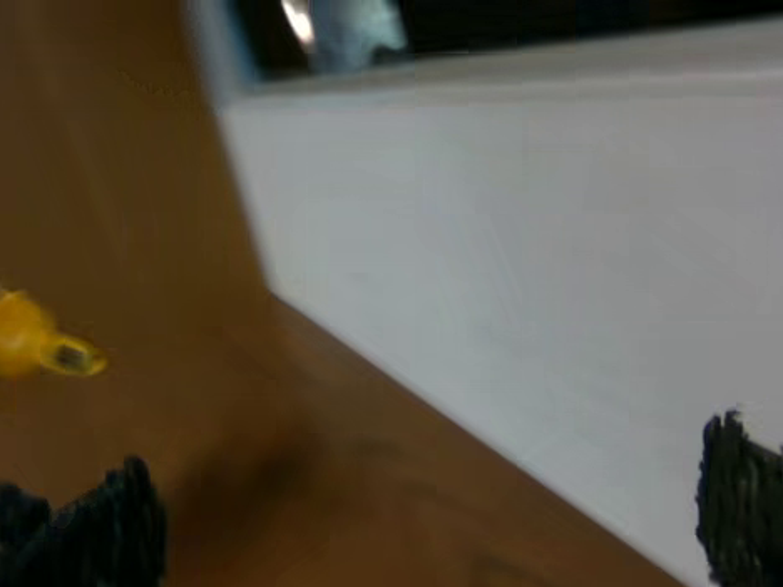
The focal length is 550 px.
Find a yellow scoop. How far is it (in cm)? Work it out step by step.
Position in the image: (10, 335)
Edge pixels: (8, 376), (53, 318)
Span in the image = √((53 − 8)² + (376 − 318)²) = 73 px
Real span ≈ 5.3 cm
Depth = focal length × real span ÷ span in the image = 550 × 5.3 ÷ 73 = 39.9 cm
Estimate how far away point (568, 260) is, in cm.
38.3
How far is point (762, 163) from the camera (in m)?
0.254
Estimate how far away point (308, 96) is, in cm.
64.0
